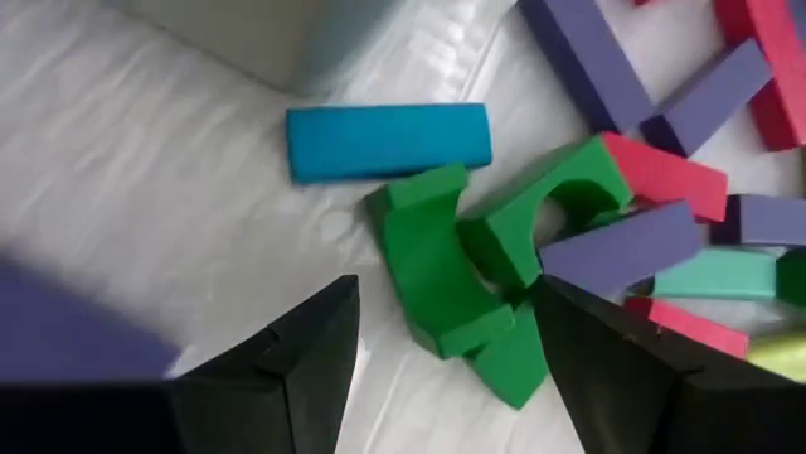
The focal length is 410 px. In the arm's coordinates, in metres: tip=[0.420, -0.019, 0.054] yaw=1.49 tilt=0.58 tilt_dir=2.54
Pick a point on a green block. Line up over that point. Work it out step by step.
Green block: pixel (457, 315)
Spot straight below the gripper: (384, 293)
Error right in the image ≈ 0.020 m
Error up in the image ≈ -0.007 m
Image right, in the arm's axes = (cos(yaw), sin(yaw)) = (cos(1.49), sin(1.49)) = (0.081, 0.997)
Image up, in the arm's axes = (-sin(yaw), cos(yaw)) = (-0.997, 0.081)
Move = error right × image right + error up × image up = 0.020 × (0.081, 0.997) + (-0.007) × (-0.997, 0.081) = (0.009, 0.019) m
New position = tip + move = (0.420, -0.019) + (0.009, 0.019) = (0.429, 0.000) m
Length of the move = √(0.009² + 0.019²) = 0.021 m
Lined up before the move (within 0.02 m)? 0.021 ≥ 0.02, so no
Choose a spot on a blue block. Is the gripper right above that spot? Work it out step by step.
Blue block: pixel (387, 140)
Spot straight below the gripper: (384, 293)
Error right in the image ≈ -0.005 m
Error up in the image ≈ 0.054 m
Image right, in the arm's axes = (cos(yaw), sin(yaw)) = (cos(1.49), sin(1.49)) = (0.081, 0.997)
Image up, in the arm's axes = (-sin(yaw), cos(yaw)) = (-0.997, 0.081)
Move = error right × image right + error up × image up = -0.005 × (0.081, 0.997) + 0.054 × (-0.997, 0.081) = (-0.054, -0.001) m
New position = tip + move = (0.420, -0.019) + (-0.054, -0.001) = (0.366, -0.020) m
Length of the move = √((-0.054)² + (-0.001)²) = 0.054 m
Lined up (within 0.02 m)? 0.054 ≥ 0.02, so no
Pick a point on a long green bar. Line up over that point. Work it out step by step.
Long green bar: pixel (728, 273)
Spot straight below the gripper: (384, 293)
Error right in the image ≈ 0.161 m
Error up in the image ≈ 0.009 m
Image right, in the arm's axes = (cos(yaw), sin(yaw)) = (cos(1.49), sin(1.49)) = (0.081, 0.997)
Image up, in the arm's axes = (-sin(yaw), cos(yaw)) = (-0.997, 0.081)
Move = error right × image right + error up × image up = 0.161 × (0.081, 0.997) + 0.009 × (-0.997, 0.081) = (0.004, 0.161) m
New position = tip + move = (0.420, -0.019) + (0.004, 0.161) = (0.424, 0.142) m
Length of the move = √(0.004² + 0.161²) = 0.161 m
Lined up before the move (within 0.02 m)? 0.161 ≥ 0.02, so no
